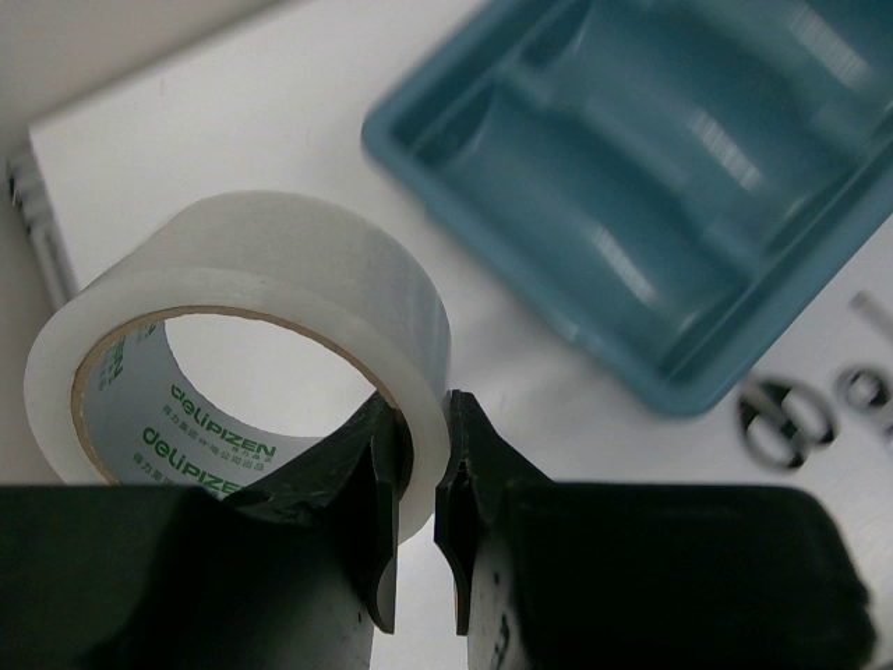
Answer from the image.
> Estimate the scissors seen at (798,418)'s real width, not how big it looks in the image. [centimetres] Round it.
Looks like 7 centimetres.
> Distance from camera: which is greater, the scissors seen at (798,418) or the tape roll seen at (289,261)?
That's the scissors.
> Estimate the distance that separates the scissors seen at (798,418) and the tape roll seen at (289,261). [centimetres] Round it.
Just about 42 centimetres.
